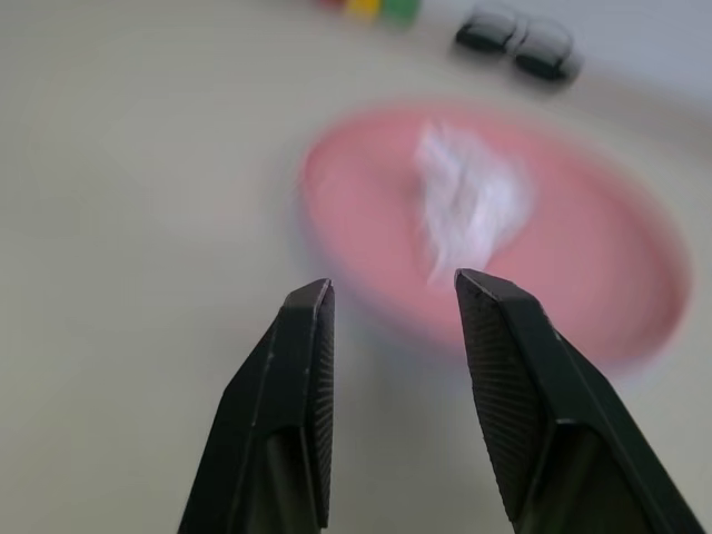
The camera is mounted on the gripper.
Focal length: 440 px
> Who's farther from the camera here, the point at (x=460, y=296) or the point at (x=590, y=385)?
point at (x=460, y=296)
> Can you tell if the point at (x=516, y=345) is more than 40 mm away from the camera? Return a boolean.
True
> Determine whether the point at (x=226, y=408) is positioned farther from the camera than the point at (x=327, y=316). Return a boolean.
False
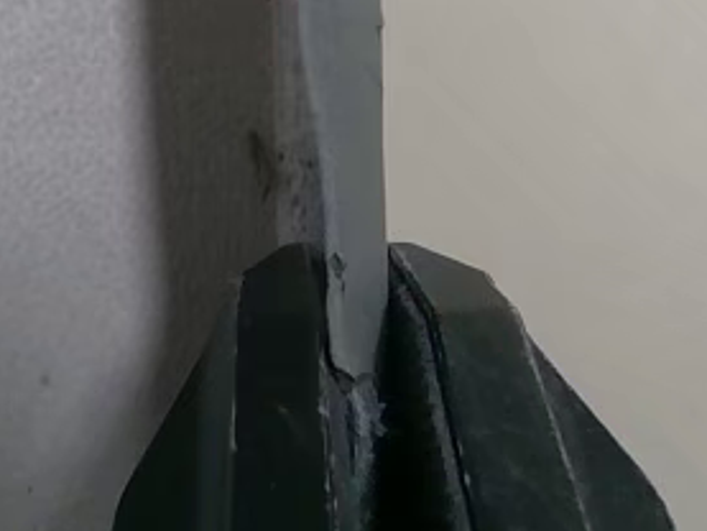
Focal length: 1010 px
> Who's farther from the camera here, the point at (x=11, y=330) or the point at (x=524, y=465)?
point at (x=11, y=330)
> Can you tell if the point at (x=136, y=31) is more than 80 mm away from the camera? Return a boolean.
True
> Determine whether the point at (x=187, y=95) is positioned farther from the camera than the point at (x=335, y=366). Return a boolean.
True
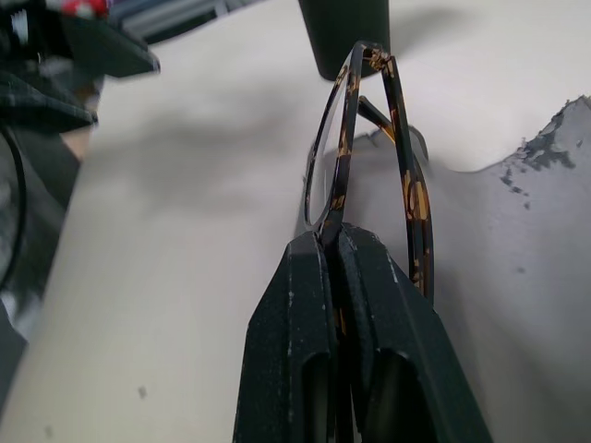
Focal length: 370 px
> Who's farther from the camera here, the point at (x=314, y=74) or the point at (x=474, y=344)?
point at (x=314, y=74)
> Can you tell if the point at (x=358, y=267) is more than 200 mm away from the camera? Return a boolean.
False
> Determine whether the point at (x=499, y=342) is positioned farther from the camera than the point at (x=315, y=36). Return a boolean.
False
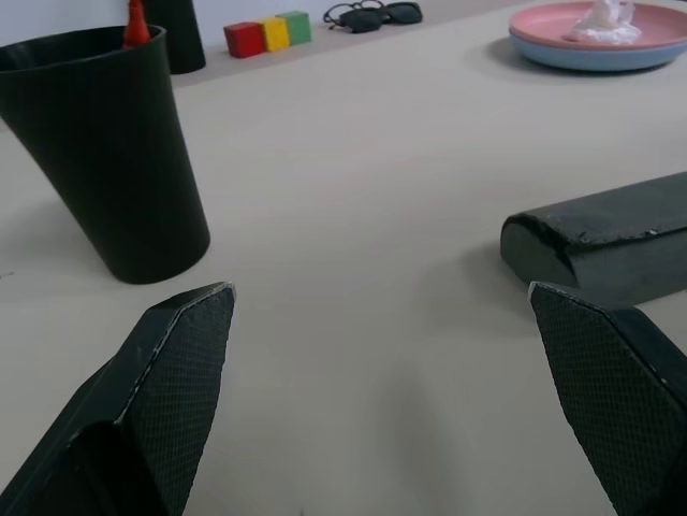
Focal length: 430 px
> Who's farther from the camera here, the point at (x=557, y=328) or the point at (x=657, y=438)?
point at (x=557, y=328)
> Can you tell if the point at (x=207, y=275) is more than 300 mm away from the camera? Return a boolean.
False
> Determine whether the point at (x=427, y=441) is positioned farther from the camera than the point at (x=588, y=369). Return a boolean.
True
